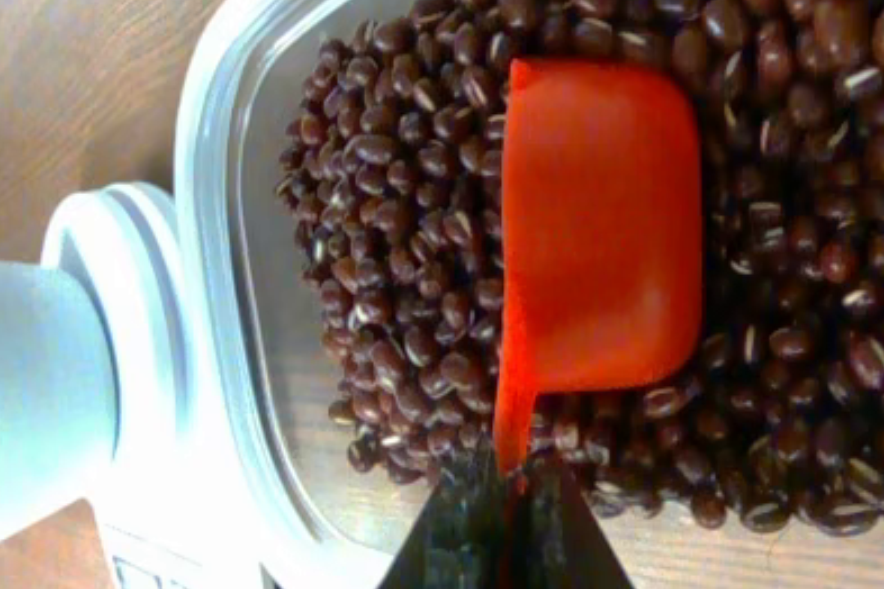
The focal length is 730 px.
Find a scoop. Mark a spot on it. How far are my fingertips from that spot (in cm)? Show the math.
Where the fingertips would meet: pixel (518, 491), depth ≈ 9.5 cm
Scoop: pixel (603, 156), depth ≈ 10.1 cm
Forward = object depth − fingertip depth = 10.1 − 9.5 = 0.6 cm
Right of the fingertips ≈ 1.2 cm
Down from the fingertips ≈ -4.4 cm
Distance = √(forward² + right² + down²) = √(0.6² + 1.2² + (-4.4)²) = 4.6 cm
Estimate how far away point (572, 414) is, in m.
0.116
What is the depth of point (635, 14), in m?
0.107
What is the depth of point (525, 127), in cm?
10.3
